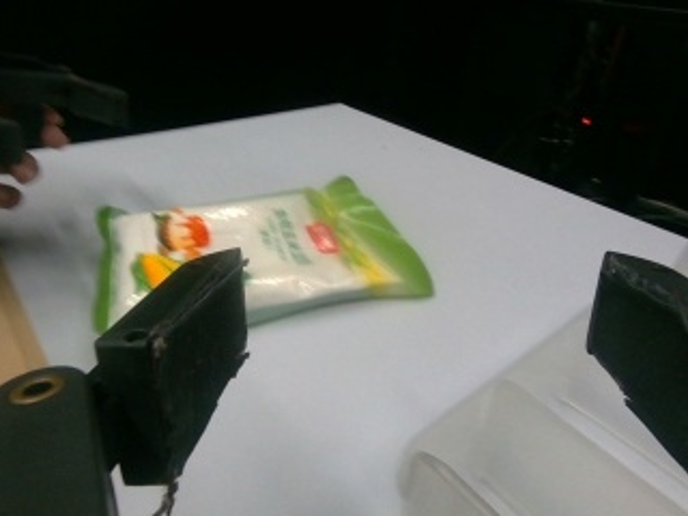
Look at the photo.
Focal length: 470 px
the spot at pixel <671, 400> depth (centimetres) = 7.0
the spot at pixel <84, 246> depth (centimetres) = 38.2
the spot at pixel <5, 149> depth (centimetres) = 24.6
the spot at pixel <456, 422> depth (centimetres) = 18.8
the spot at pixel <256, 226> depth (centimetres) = 35.4
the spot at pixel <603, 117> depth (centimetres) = 194.3
